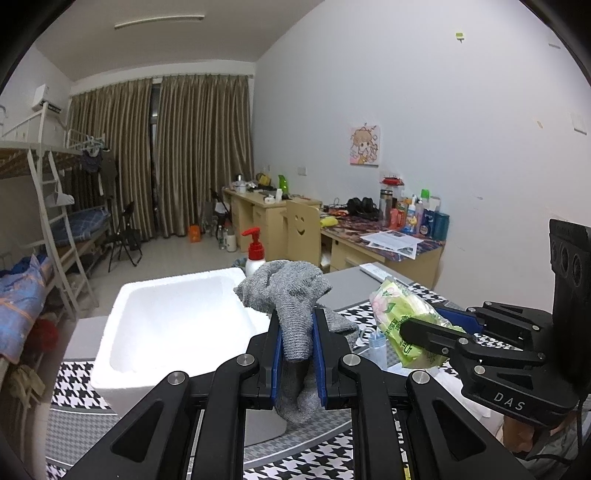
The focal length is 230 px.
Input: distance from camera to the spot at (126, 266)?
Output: Around 89 in
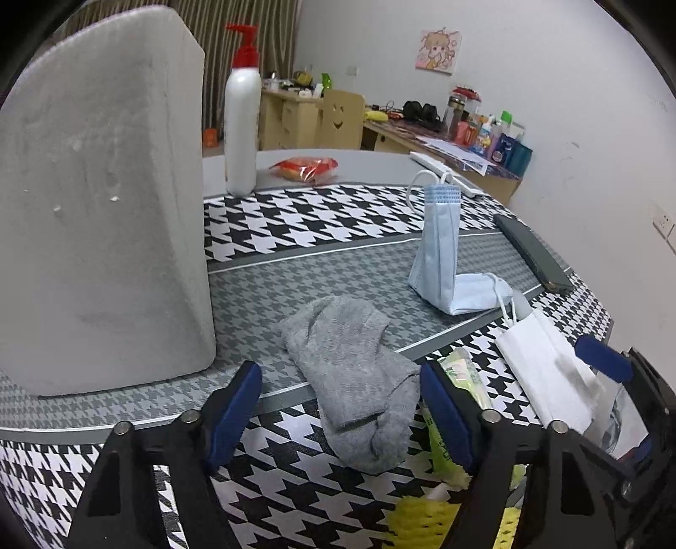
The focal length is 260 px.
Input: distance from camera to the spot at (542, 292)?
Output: Around 10 in
